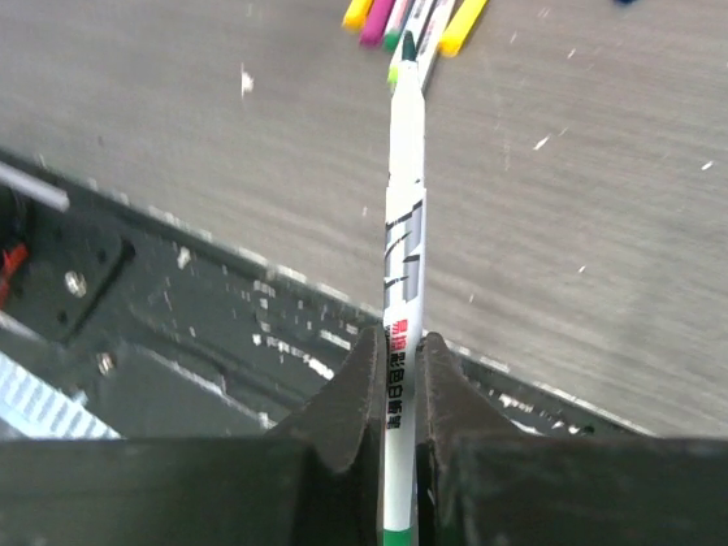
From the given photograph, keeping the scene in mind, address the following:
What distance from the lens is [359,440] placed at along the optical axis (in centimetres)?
7.6

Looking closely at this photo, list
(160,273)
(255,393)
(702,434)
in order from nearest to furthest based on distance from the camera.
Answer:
(702,434) → (255,393) → (160,273)

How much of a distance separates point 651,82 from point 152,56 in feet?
1.05

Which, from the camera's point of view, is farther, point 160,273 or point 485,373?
point 160,273

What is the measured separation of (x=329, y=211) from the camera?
30.8 cm

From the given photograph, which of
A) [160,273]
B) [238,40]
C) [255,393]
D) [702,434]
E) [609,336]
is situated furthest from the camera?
[238,40]

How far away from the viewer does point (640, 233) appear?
0.820 feet

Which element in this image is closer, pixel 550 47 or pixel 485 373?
pixel 485 373

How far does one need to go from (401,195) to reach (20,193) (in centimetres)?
33.6

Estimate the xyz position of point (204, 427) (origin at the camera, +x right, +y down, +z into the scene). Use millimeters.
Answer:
(-78, 76, 285)

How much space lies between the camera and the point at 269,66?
14.15 inches

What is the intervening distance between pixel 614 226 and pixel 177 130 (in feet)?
0.88

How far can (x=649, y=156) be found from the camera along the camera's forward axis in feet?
0.86

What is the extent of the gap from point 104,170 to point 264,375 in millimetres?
185

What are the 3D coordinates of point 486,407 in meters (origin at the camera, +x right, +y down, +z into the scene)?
(0.020, 0.022, 0.090)

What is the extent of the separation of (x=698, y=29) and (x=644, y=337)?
167mm

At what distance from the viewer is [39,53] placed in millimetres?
437

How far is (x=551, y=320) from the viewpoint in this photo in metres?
0.25

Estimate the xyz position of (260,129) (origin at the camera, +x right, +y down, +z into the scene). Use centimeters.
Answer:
(-6.1, -8.6, 34.4)

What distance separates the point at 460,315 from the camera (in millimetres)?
264

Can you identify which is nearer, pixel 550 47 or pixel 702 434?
pixel 702 434

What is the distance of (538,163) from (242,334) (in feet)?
0.58

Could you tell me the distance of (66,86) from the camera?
41.4 centimetres
